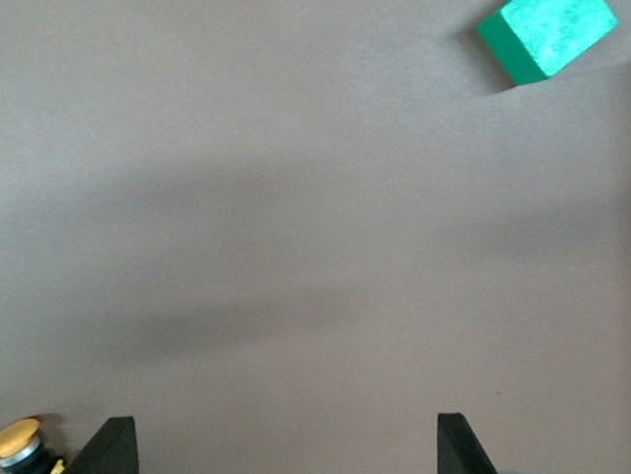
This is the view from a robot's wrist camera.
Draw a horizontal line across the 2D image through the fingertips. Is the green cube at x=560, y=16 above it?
yes
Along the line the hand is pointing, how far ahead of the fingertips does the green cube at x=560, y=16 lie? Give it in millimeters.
134 millimeters
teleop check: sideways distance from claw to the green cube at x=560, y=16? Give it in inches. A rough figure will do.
6 inches right
